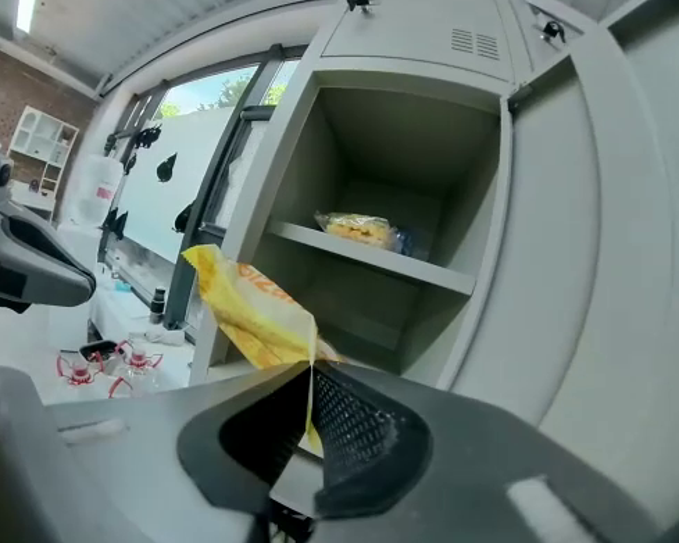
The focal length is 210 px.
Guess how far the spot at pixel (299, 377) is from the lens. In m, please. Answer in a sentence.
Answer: The depth of the spot at pixel (299, 377) is 0.098 metres.
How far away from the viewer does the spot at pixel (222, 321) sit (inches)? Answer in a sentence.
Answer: Looking through the camera, the spot at pixel (222, 321) is about 4.9 inches away.
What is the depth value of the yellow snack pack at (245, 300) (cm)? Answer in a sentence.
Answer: The camera sees the yellow snack pack at (245, 300) at a depth of 11.9 centimetres.
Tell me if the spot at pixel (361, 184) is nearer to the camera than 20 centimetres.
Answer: no
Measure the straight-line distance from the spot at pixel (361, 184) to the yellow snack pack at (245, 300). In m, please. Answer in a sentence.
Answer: The actual distance between the spot at pixel (361, 184) and the yellow snack pack at (245, 300) is close to 0.560 metres.
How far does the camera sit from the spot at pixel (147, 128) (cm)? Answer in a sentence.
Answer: Along the camera's viewing axis, the spot at pixel (147, 128) is 138.4 centimetres out.
